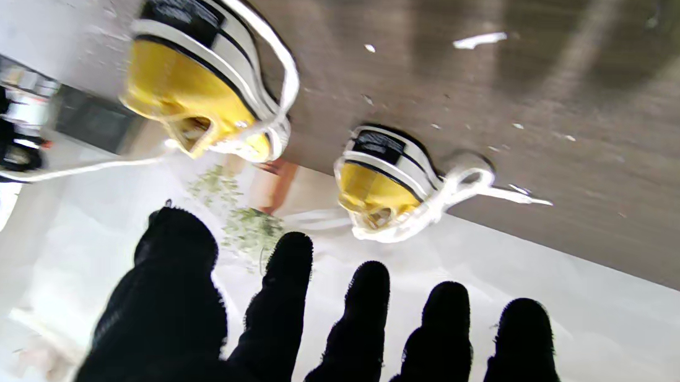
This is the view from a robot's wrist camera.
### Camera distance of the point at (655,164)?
approximately 6.6 in

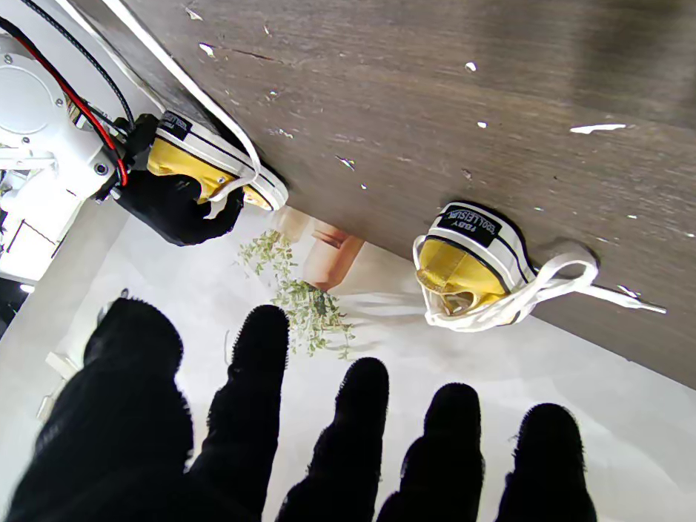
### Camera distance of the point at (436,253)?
approximately 11.9 in

